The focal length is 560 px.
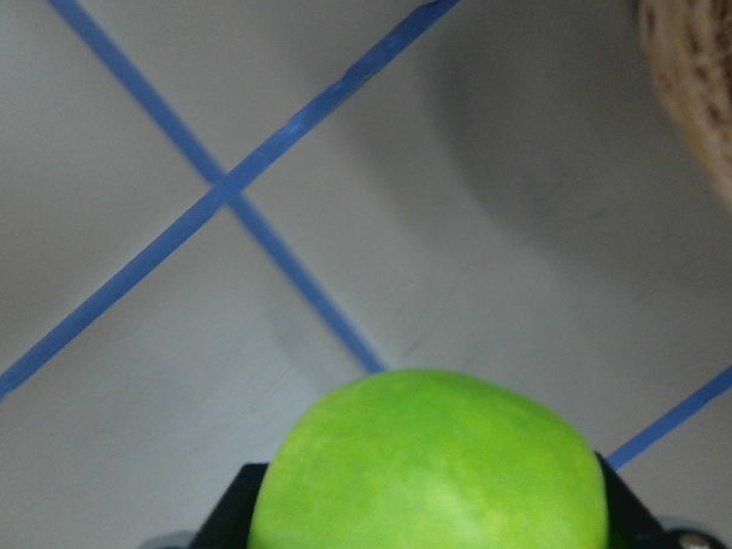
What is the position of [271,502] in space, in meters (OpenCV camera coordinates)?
(-0.021, 0.052, 0.128)

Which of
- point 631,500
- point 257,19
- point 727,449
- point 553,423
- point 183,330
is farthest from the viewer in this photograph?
point 727,449

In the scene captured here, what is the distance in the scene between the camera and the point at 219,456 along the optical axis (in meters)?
0.297

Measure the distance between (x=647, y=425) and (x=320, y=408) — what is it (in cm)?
22.2

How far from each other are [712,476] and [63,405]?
0.351m

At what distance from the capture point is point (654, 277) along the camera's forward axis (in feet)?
0.927

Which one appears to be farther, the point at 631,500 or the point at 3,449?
the point at 3,449

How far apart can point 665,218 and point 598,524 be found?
199 millimetres

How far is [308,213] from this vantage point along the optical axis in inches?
10.74

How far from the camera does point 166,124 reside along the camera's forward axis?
0.864 feet

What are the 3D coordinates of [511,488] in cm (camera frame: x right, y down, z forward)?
(3.3, 4.9, 12.9)

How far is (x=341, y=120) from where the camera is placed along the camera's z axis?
26.4 centimetres

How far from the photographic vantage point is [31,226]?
10.67 inches

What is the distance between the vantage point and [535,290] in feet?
0.928

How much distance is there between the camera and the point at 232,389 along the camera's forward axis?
290 mm

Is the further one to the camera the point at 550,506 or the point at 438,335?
the point at 438,335

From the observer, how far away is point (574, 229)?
277mm

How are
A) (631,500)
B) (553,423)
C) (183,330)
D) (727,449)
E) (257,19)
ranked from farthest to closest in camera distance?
(727,449)
(183,330)
(257,19)
(553,423)
(631,500)

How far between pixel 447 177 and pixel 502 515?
0.583ft

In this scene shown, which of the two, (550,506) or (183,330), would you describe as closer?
(550,506)

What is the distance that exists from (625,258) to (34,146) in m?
0.291

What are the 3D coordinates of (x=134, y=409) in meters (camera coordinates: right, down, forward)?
(-0.120, 0.070, 0.291)

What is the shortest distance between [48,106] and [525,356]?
0.261 metres
